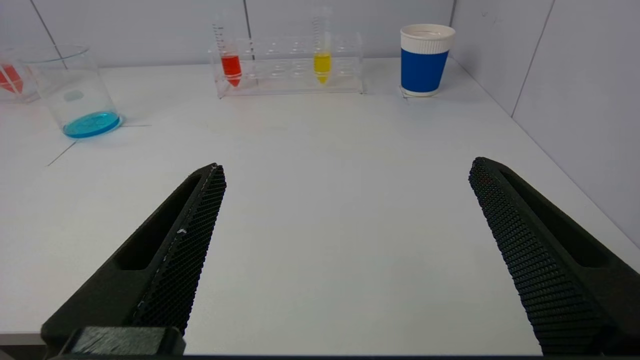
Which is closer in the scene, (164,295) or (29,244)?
(164,295)

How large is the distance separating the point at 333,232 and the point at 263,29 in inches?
20.01

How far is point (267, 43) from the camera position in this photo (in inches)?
25.76

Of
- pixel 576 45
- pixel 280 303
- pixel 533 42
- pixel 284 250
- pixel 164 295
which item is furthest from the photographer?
pixel 533 42

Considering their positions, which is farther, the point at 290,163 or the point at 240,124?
the point at 240,124

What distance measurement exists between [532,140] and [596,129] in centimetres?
9.4

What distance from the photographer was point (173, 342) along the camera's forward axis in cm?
6.2

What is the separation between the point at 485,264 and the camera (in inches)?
10.19

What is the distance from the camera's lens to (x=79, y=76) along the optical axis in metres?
0.408

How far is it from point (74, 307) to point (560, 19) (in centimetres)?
45.8

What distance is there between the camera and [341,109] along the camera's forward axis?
0.482 meters

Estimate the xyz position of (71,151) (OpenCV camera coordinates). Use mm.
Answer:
(-325, -43, 418)

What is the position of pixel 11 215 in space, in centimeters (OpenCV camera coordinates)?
(-31.3, 3.2, 32.5)

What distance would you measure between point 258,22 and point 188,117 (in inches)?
10.83

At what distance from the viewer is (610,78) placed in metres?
0.286

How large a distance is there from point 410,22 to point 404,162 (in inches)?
15.72

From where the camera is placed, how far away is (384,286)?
24.7 centimetres

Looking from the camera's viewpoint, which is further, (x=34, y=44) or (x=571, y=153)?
(x=34, y=44)

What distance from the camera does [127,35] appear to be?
2.117ft

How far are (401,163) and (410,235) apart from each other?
10.8cm

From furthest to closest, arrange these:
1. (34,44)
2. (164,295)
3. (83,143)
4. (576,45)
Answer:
(34,44)
(83,143)
(576,45)
(164,295)

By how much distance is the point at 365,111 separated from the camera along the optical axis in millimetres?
476

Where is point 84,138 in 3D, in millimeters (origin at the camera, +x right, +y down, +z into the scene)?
(-327, -63, 443)
